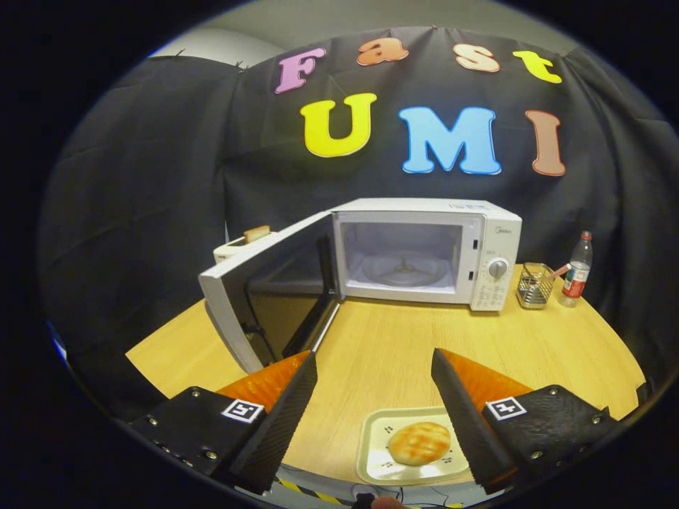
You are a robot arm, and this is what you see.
shallower of the point at <197, 357> and the bread slice at <257, 233> ... point at <197, 357>
the point at <281, 397> camera range (meters) ... 0.086
the point at <316, 353> ↔ the bread slice at <257, 233> distance (meters) ... 0.441
camera-to-point at <335, 284> distance (meters) ... 0.512
range offset the point at <467, 153> behind the point at <246, 257> (meters) ... 0.397
viewer distance to the point at <316, 353> (meters) ... 0.376
